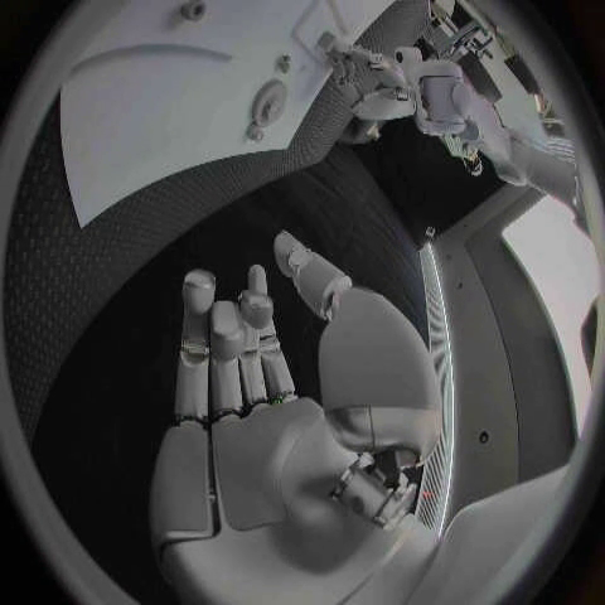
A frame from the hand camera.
The spot at pixel (x=271, y=135) and the spot at pixel (x=180, y=183): which of them is farther from the lens? The spot at pixel (x=271, y=135)
Depth reading at the spot at pixel (x=151, y=251)? Answer in cm. 19.2 centimetres
From where the camera stands, is the spot at pixel (x=153, y=201) or the spot at pixel (x=163, y=240) closer? The spot at pixel (x=153, y=201)
How far back from the lens is the spot at pixel (x=259, y=121)? Answer in cm. 18.1 centimetres
how far apart the spot at pixel (x=153, y=201) and the spot at pixel (x=180, y=183)
Answer in cm. 4.0 centimetres
The spot at pixel (x=250, y=116) is less than 30 centimetres from camera, true? Yes
